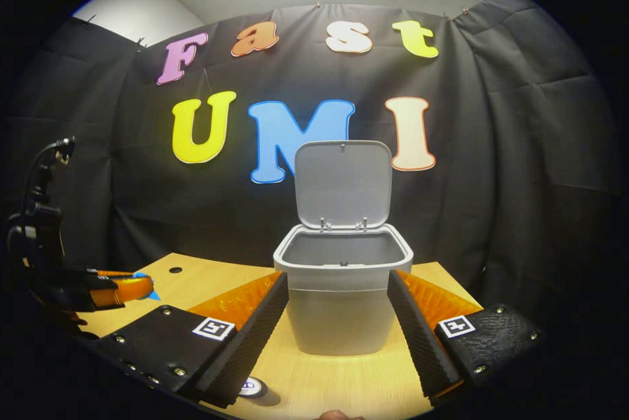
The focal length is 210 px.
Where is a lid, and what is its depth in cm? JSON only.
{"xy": [343, 183], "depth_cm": 42.8}
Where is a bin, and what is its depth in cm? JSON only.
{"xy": [339, 313], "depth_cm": 25.7}
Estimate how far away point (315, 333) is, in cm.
26.9
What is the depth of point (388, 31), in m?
0.637
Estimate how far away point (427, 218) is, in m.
0.701
